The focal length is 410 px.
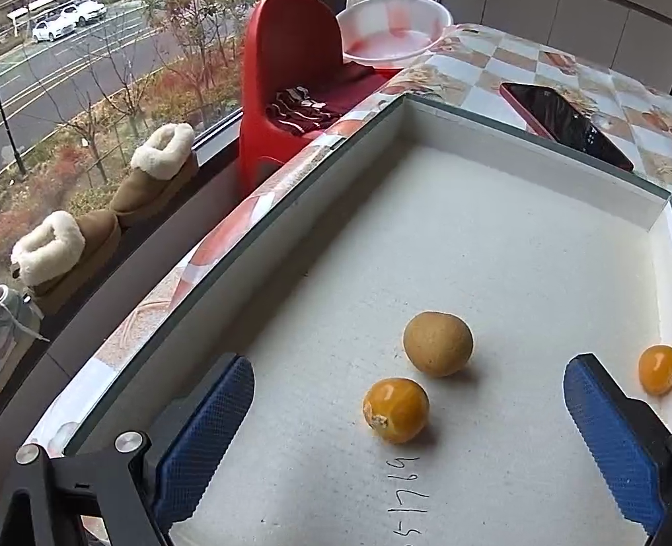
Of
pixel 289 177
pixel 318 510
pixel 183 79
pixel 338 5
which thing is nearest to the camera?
pixel 318 510

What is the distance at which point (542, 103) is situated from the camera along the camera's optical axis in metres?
0.345

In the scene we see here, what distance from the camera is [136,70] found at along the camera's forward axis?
33.98 inches

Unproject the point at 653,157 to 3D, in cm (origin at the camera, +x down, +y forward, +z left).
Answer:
(-11.5, 30.8, -31.8)

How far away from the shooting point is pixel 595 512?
11.4 cm

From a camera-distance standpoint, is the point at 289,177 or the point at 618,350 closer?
the point at 618,350

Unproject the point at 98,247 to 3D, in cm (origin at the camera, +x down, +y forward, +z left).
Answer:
(-3.8, 67.5, 45.1)

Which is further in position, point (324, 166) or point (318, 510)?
point (324, 166)

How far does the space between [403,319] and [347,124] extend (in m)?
0.185

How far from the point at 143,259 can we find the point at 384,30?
41.43 inches

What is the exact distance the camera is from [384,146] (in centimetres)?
26.6

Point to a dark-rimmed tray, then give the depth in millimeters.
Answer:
(503, 232), 221 millimeters

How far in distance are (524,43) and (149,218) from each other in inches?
30.90

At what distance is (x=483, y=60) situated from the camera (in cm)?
43.8

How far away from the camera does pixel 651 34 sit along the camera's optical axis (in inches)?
39.83

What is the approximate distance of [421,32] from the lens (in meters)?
1.148

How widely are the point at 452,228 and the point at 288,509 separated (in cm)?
16.7

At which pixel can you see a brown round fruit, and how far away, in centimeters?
(437, 343), 14.3 centimeters

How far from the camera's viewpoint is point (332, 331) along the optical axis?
0.572ft
